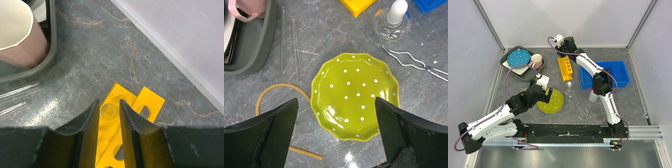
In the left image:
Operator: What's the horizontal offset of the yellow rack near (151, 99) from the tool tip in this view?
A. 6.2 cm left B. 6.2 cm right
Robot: B. 6.2 cm right
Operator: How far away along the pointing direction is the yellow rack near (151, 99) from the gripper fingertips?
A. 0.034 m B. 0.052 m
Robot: A. 0.034 m
